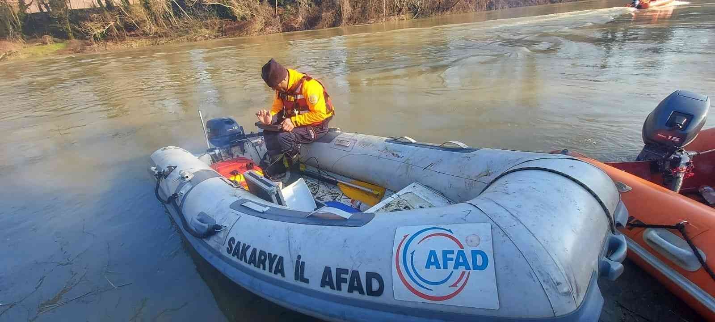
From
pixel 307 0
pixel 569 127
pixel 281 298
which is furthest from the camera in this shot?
pixel 307 0

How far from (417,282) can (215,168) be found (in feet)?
7.98

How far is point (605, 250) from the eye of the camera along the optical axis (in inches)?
64.1

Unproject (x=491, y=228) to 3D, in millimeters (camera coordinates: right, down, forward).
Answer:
(565, 285, 1520)

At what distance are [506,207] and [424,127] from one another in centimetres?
361

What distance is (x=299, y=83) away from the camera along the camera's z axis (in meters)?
3.26

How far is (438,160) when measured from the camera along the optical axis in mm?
2611

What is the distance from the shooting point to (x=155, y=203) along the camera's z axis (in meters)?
3.61

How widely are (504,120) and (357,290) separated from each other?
4.22m

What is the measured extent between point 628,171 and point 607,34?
11.0 metres

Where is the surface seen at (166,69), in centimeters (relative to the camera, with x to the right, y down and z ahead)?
(-608, -291, 1149)

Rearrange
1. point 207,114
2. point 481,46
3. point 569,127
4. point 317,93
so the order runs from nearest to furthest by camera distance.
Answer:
point 317,93 < point 569,127 < point 207,114 < point 481,46

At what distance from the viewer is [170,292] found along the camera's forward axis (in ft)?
8.07

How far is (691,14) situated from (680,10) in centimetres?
233

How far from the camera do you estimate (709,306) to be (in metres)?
1.71

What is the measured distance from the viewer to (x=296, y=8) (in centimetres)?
2277

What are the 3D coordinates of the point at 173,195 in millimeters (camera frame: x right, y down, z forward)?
(-1476, 277, 2893)

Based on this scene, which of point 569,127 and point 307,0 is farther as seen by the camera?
point 307,0

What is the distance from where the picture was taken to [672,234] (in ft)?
6.37

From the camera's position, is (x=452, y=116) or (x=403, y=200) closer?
(x=403, y=200)

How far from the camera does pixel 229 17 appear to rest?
2262 centimetres

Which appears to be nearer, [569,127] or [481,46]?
[569,127]

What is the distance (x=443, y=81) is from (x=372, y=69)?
7.37ft
